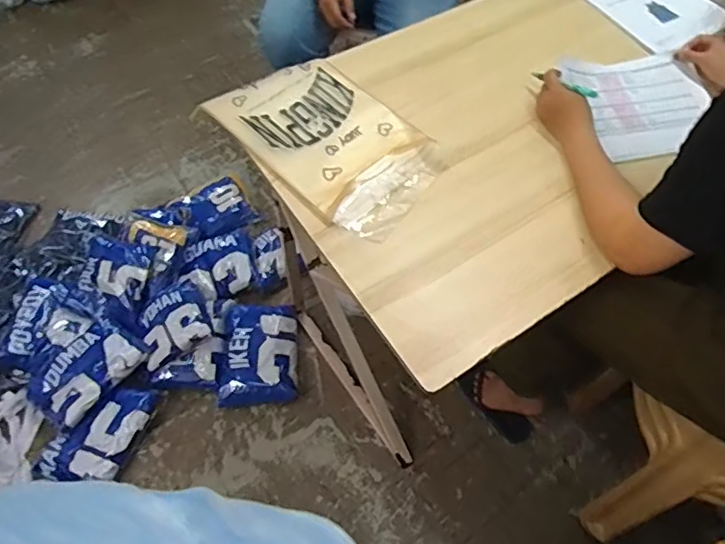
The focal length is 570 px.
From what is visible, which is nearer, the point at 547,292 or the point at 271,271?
the point at 547,292

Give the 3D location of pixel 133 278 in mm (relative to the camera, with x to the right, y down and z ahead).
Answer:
(-558, 15, 1394)

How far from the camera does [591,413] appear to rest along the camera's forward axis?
4.385 ft

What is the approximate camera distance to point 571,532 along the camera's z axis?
4.106ft

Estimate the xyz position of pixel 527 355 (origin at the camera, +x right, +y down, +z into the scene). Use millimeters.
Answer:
(324, 164, 1123)

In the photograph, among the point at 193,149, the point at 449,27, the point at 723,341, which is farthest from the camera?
the point at 193,149

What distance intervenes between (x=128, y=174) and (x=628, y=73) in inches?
55.59

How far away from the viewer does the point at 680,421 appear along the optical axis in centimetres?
90.8

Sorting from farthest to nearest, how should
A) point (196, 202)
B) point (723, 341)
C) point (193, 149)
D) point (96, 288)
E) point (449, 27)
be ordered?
point (193, 149), point (196, 202), point (96, 288), point (449, 27), point (723, 341)

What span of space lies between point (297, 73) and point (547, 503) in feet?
3.455

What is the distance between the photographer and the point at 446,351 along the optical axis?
77.0cm

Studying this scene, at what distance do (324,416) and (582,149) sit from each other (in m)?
0.838

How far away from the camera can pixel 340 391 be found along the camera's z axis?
4.640ft

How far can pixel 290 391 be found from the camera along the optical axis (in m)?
1.369

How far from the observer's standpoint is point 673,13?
1.138m

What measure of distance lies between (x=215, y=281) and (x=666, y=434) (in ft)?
3.482

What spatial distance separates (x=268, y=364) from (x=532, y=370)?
604 millimetres

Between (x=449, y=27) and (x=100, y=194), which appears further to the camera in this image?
(x=100, y=194)

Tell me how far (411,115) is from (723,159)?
0.479 m

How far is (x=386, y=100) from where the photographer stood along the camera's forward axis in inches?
39.18

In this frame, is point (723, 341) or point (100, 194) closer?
point (723, 341)

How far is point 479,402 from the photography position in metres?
1.357

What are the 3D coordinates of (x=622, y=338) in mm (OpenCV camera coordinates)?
(398, 102, 879)
